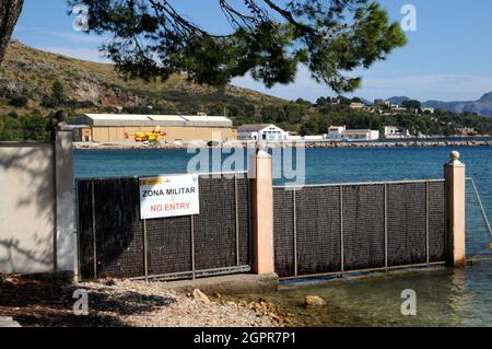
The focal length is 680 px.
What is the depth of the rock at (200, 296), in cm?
1243.0
